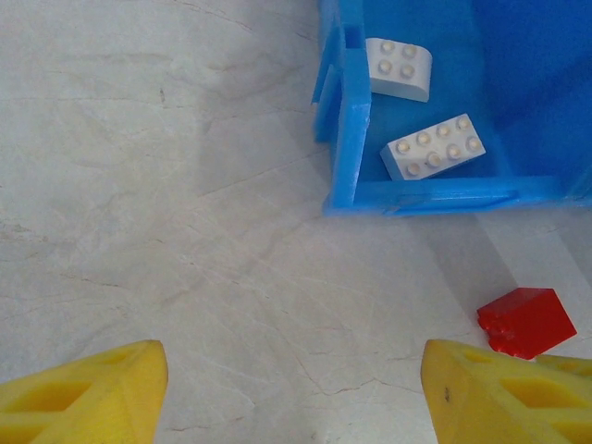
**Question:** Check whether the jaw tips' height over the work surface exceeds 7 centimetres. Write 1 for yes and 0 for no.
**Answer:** 1.

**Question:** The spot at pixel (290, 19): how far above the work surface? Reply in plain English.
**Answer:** Its height is 0.0 centimetres.

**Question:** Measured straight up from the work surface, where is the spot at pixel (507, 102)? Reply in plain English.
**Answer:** It's 2.2 centimetres up.

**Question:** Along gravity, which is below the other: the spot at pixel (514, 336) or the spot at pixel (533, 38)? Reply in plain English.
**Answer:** It's the spot at pixel (514, 336).

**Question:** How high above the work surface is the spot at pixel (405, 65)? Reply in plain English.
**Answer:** Its height is 2.5 centimetres.

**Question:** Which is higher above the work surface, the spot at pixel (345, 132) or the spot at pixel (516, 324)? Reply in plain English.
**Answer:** The spot at pixel (345, 132) is higher.

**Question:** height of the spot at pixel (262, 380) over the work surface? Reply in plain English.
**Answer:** Its height is 0.0 centimetres.

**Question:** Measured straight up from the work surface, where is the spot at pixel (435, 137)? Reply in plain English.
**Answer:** It's 2.3 centimetres up.

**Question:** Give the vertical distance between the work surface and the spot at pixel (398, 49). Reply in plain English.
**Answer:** It's 2.4 centimetres up.

